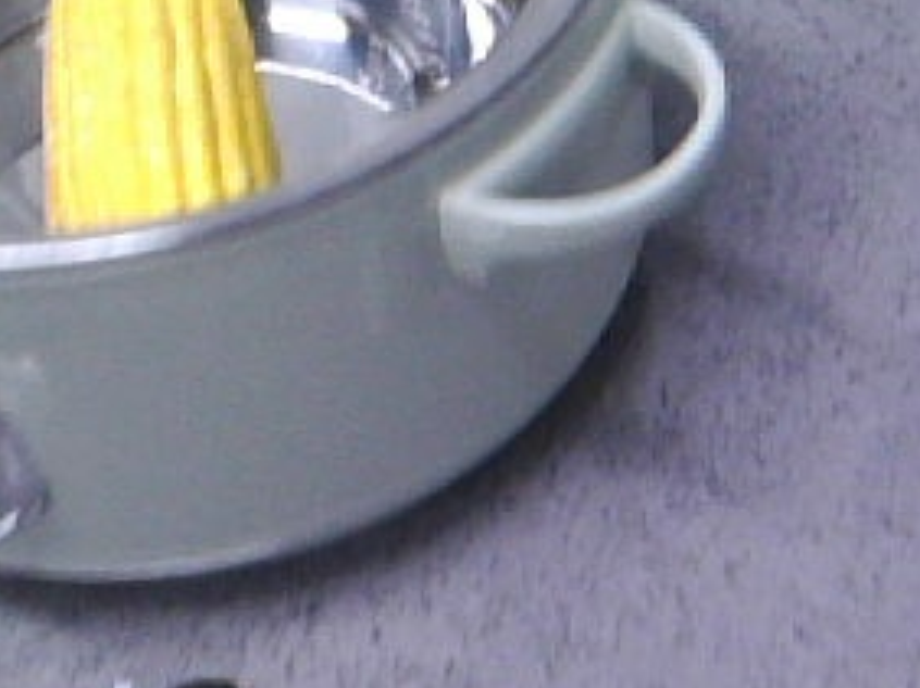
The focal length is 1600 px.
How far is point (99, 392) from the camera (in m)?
0.31
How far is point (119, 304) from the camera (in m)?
0.29
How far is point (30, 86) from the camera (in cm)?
44.9
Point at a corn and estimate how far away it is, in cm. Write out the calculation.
Location: (154, 119)
Edges: (49, 39), (238, 3)
Span in pixels = √((238 − 49)² + (39 − 3)²) = 192 px
True span ≈ 4.5 cm
Depth = focal length × true span / span in pixels = 1600 × 4.5 / 192 = 37.5 cm
